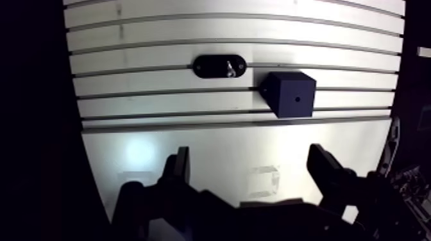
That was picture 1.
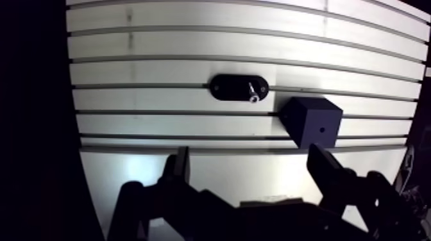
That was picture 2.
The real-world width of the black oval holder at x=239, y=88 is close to 45 mm.
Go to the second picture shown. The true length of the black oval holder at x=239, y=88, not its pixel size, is 107 mm.
